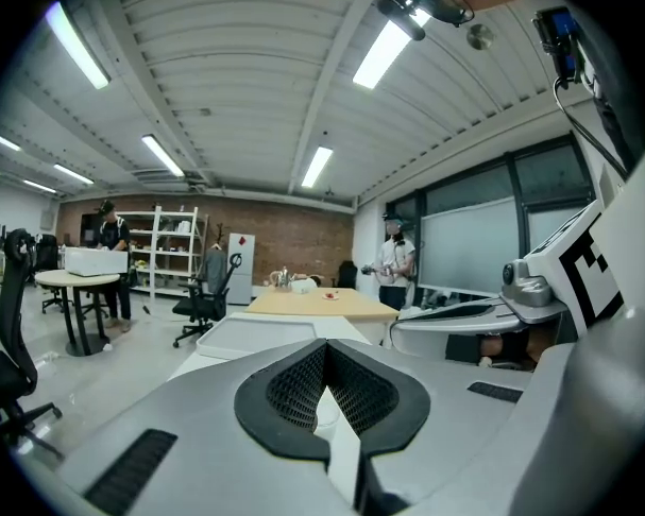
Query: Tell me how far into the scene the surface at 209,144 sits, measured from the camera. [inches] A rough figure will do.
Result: 80in
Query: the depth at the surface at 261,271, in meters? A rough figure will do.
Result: 3.77m
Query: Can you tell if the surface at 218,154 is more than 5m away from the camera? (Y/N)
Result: N
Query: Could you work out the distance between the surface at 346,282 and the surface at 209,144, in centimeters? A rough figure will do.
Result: 412cm
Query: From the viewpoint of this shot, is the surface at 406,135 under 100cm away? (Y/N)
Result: N
